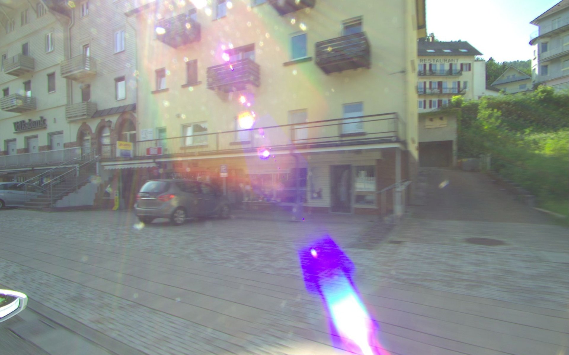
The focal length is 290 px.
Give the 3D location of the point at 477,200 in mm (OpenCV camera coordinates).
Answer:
(8130, 709, 12262)

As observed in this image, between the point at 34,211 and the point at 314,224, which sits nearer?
the point at 314,224

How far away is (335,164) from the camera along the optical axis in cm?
1366

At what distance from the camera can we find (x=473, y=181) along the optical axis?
54.7ft

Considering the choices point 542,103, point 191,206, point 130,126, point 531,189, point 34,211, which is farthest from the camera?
point 542,103

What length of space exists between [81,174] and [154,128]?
5.35 meters

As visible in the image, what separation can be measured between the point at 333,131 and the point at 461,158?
50.3ft

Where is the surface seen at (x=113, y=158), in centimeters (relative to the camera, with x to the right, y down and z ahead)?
(-1028, -143, 1746)

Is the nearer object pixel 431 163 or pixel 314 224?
pixel 314 224

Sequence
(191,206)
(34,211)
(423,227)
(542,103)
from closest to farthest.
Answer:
(423,227), (191,206), (34,211), (542,103)

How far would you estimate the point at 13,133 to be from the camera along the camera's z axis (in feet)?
92.3

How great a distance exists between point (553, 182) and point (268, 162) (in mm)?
11607

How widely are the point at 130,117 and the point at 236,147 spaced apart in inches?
369

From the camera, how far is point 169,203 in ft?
31.7

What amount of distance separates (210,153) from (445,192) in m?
12.9

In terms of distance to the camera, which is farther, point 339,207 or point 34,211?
point 34,211

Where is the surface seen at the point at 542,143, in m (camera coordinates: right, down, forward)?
(20.86, -3.04, 23.59)

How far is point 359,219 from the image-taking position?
1198cm

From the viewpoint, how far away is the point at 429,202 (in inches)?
502

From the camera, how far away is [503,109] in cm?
3025

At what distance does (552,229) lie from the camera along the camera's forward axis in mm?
7522

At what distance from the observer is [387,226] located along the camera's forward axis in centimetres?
883

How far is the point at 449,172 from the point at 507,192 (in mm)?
10052
